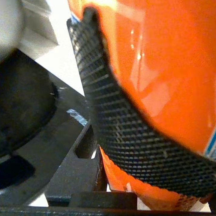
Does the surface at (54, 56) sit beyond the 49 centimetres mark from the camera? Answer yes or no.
no
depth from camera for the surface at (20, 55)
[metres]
0.313
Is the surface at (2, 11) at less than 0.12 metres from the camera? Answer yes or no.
no
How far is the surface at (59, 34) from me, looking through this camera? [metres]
0.317
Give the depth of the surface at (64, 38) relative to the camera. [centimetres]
31.6
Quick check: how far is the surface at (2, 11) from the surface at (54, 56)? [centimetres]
7.8
